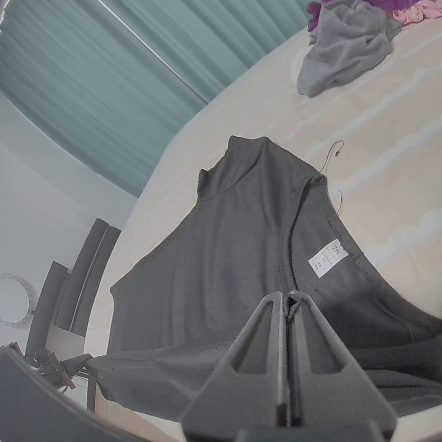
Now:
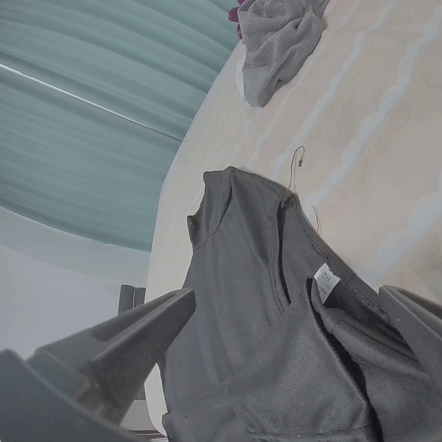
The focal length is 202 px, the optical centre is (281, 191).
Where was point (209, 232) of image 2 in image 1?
[220, 189]
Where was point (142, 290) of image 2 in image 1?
[116, 230]
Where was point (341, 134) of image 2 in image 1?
[380, 141]
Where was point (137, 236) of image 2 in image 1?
[130, 178]
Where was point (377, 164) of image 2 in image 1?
[405, 173]
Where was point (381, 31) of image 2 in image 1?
[439, 74]
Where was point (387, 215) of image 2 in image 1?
[403, 213]
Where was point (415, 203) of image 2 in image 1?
[428, 210]
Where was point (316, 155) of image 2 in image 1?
[353, 152]
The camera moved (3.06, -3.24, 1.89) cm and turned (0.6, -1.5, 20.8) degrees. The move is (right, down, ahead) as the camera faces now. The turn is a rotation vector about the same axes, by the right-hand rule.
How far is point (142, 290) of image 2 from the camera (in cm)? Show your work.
Match in image 1: (116, 230)
Lens distortion: too large to triangulate
Depth by eye ≈ 186.6 cm
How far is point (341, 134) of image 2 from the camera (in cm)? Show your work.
Match in image 1: (380, 141)
Lens distortion: too large to triangulate
Depth by eye ≈ 17.6 cm
